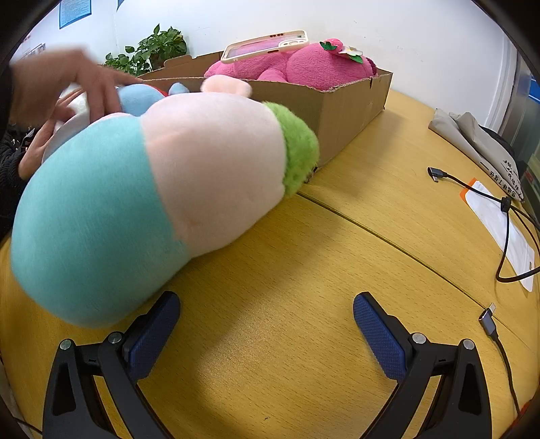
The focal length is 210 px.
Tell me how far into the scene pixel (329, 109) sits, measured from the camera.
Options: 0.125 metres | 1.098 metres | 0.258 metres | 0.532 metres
0.125 metres
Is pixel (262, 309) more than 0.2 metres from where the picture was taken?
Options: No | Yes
No
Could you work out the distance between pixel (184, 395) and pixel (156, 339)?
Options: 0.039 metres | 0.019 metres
0.039 metres
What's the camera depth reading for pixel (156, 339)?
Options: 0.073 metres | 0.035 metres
0.073 metres
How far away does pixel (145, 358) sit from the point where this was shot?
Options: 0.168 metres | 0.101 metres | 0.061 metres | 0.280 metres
0.061 metres
